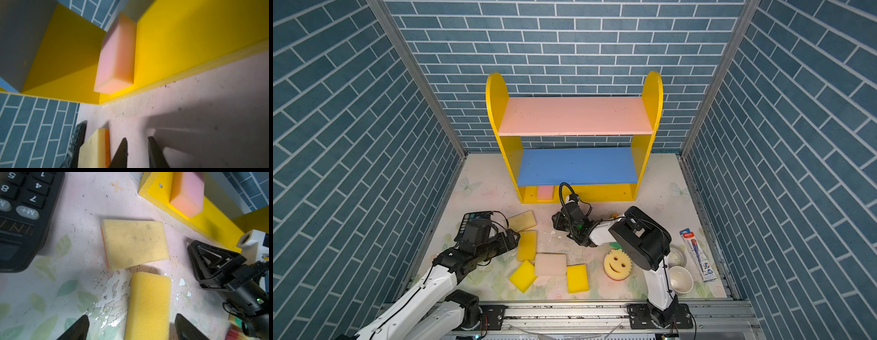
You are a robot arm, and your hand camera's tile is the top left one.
(1) How much should the end effector move right or left, up or down, and forward or back to get to the pink sponge @ <116, 58>?
Solution: 2.2 centimeters left, then 6.6 centimeters up, then 5.3 centimeters forward
